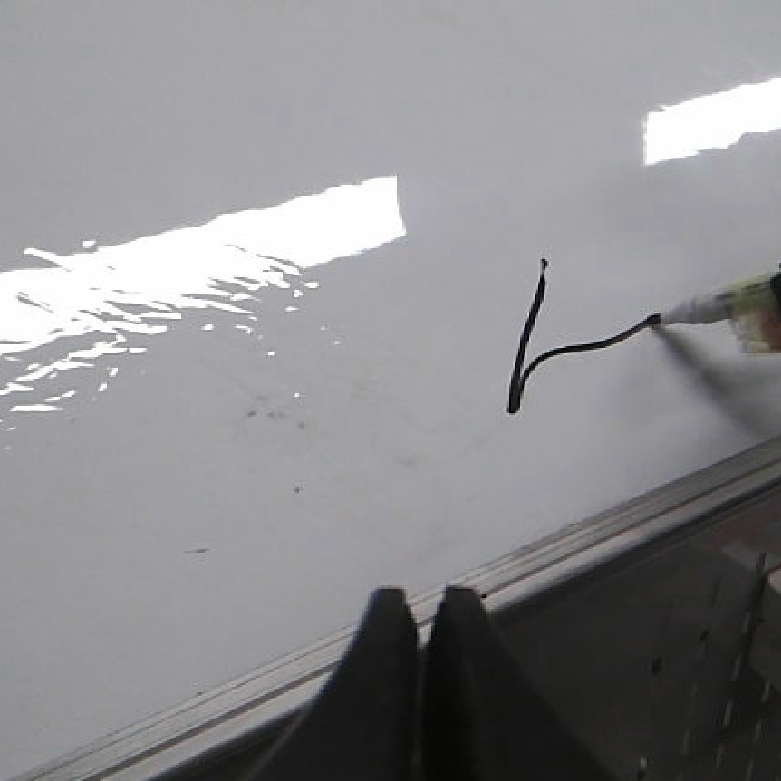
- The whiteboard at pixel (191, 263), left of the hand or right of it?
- left
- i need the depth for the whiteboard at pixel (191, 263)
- roughly 343 millimeters
